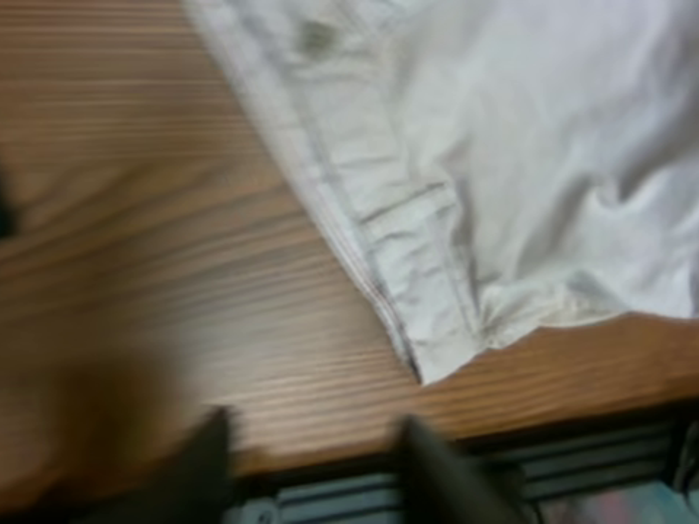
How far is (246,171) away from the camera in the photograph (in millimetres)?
248

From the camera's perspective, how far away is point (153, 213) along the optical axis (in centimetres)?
24.3

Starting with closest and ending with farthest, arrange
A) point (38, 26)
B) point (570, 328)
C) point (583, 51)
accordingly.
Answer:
point (38, 26) → point (583, 51) → point (570, 328)

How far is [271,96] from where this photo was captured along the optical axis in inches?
9.46

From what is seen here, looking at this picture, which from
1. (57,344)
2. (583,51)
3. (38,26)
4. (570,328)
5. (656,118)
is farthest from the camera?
(570,328)

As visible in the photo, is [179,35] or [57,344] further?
[57,344]

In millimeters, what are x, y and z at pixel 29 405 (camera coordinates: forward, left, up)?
(257, 183, -82)

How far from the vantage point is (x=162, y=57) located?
221mm

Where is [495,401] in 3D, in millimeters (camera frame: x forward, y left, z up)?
(344, -104, -99)

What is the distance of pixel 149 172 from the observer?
23.6 centimetres

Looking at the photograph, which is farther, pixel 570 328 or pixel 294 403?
pixel 570 328

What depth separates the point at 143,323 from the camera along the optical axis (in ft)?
0.853

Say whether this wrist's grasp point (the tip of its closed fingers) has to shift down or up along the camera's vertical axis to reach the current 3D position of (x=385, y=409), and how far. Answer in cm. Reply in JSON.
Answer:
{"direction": "down", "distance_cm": 6.6}

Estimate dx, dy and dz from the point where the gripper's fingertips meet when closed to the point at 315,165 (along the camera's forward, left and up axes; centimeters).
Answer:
(16.2, 1.2, 8.7)

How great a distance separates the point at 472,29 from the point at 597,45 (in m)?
0.079

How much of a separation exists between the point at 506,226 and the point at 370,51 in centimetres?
12.9

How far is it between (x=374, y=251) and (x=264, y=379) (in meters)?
0.105

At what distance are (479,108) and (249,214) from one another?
142 mm

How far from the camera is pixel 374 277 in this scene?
11.31 inches

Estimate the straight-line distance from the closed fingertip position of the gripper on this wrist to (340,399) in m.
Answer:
0.222

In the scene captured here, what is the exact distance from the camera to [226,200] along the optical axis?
0.250m

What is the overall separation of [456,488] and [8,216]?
24.7 centimetres

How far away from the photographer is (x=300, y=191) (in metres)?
0.259

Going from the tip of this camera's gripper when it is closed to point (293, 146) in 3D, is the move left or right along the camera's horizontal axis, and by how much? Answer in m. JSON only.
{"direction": "left", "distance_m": 0.023}

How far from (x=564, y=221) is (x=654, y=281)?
7.8 centimetres

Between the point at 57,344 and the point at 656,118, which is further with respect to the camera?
the point at 656,118

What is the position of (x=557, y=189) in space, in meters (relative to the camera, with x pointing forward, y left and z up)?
(0.298, -0.126, 0.044)
